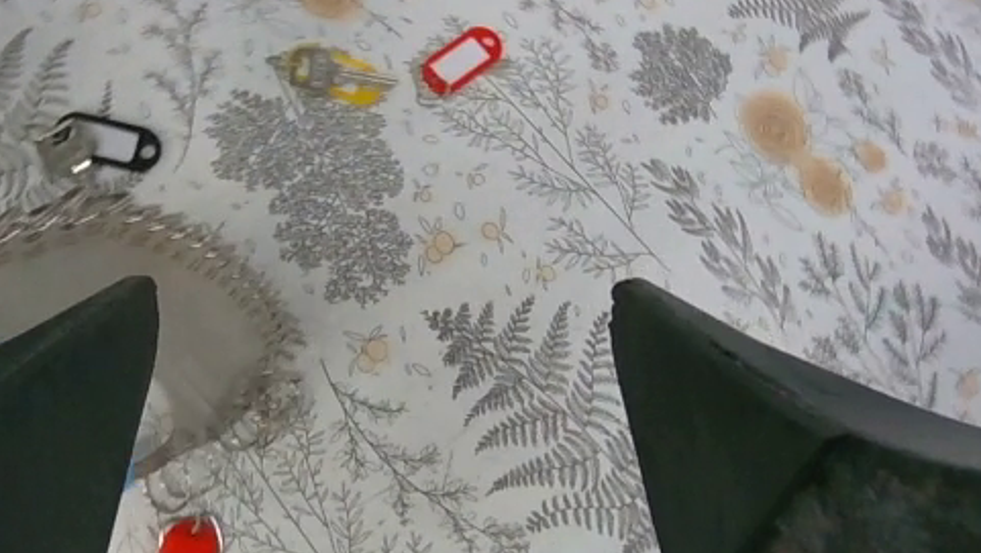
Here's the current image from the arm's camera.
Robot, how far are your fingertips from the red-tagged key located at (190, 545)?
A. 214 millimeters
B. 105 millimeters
A
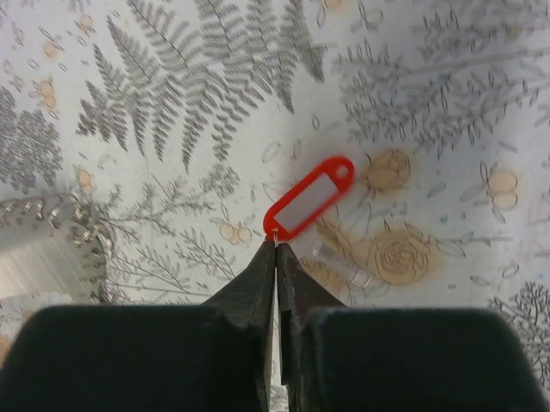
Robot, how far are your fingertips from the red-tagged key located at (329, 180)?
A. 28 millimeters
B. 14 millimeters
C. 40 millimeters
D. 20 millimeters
C
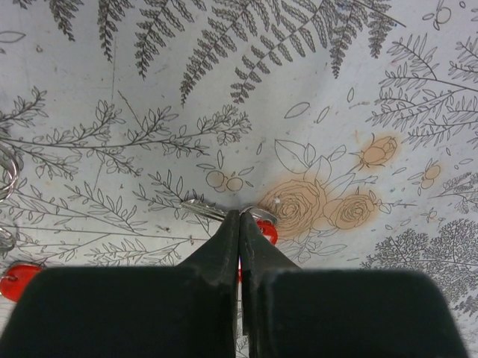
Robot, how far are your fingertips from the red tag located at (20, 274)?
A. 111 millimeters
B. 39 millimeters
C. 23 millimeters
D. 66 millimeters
A
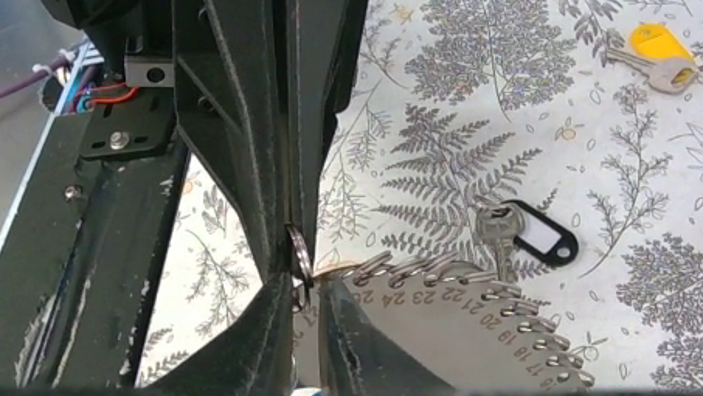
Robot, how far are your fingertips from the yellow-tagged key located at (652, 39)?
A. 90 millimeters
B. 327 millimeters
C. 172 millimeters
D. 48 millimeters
B
